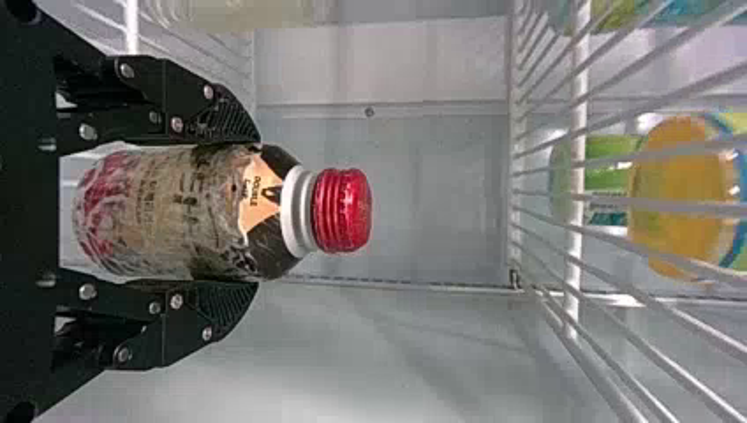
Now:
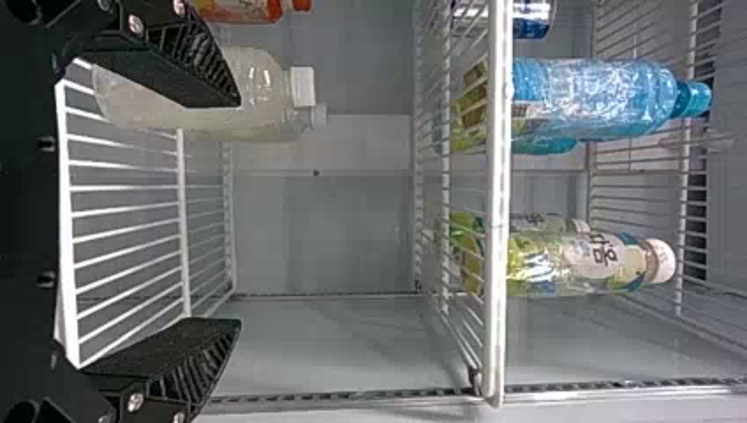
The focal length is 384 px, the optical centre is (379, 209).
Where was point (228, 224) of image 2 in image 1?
hidden
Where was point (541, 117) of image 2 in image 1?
out of view
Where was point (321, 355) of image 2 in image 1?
[327, 379]
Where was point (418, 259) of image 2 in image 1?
[516, 236]
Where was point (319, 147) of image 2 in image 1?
[372, 71]
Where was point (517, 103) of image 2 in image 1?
out of view
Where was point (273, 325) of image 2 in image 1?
[279, 318]
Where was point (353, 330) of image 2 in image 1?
[399, 338]
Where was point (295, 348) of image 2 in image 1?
[290, 359]
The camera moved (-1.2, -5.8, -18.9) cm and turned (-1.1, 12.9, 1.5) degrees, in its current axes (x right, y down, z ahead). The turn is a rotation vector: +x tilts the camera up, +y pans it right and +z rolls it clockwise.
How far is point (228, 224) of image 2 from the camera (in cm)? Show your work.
Same point in image 1: hidden, so can't triangulate
Depth by eye ≈ 56.6 cm
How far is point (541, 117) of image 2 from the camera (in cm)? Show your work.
Same point in image 1: out of view, so can't triangulate
Depth by eye ≈ 30.6 cm
